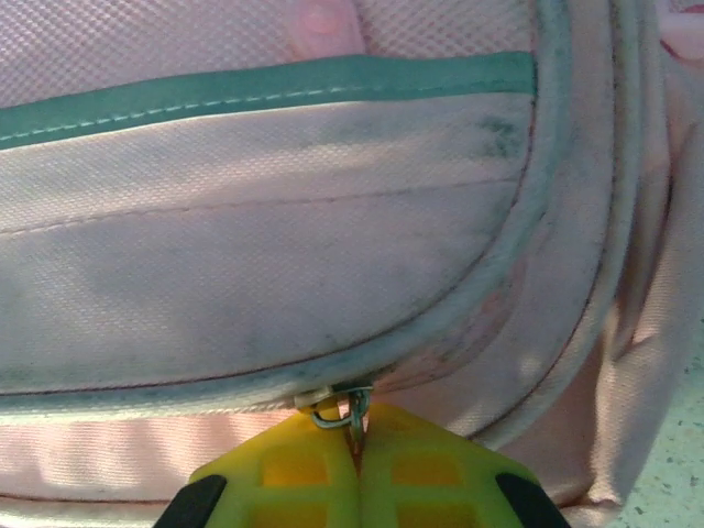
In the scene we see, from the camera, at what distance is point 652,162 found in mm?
92

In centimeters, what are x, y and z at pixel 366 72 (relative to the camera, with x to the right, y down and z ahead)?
(0.2, -3.6, 7.8)

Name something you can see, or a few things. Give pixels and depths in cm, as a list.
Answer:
- trimmed pocket (275, 219): 8.3 cm

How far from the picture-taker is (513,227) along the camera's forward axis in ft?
0.27

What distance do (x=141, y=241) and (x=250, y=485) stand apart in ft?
0.16

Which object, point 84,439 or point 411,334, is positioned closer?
point 411,334

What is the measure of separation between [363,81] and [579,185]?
0.05 metres

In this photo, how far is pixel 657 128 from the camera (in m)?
0.09

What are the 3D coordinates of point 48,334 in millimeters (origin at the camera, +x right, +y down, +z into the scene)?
(-58, 13, 81)

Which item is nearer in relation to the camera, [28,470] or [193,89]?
[193,89]

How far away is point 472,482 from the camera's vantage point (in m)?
0.06

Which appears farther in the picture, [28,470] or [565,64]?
[28,470]

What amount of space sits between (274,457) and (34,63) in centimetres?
8.2

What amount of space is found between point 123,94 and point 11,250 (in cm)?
3.9

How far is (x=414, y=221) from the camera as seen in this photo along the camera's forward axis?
82mm

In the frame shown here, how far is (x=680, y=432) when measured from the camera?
6.57 inches

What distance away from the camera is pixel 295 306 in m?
0.08

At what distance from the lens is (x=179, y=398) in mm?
76
